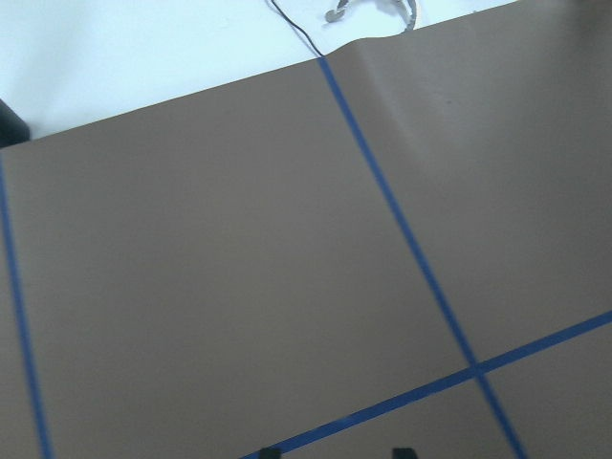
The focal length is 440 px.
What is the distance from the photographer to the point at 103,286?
17.80 inches

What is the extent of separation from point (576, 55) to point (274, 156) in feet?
1.305

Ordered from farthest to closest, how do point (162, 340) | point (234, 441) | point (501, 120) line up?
point (501, 120) > point (162, 340) > point (234, 441)

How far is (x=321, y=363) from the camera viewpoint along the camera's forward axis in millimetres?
423

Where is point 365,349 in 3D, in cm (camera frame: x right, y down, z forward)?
(5.7, 11.3, 42.7)

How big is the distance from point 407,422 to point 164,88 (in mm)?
544

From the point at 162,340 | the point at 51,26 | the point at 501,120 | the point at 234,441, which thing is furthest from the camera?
the point at 51,26

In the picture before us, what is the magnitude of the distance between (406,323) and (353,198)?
143 mm

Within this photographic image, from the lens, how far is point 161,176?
1.627ft

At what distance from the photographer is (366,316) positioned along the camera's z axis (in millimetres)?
438

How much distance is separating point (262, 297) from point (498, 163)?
30.0 cm

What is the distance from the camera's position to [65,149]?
1.672 feet

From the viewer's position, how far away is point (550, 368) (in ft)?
1.368

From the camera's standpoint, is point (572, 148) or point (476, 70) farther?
point (476, 70)

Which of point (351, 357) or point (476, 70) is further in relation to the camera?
point (476, 70)

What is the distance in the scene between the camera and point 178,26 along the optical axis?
69.1cm

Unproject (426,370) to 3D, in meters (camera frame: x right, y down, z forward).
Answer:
(0.112, 0.130, 0.418)

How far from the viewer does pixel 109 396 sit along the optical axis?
0.415 meters

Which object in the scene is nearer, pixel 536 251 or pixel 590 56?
pixel 536 251

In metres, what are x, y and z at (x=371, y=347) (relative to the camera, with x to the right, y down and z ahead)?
(0.062, 0.111, 0.427)

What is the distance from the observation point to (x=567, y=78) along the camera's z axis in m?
0.539

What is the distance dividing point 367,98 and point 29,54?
1.733 ft

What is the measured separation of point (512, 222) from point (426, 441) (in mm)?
238
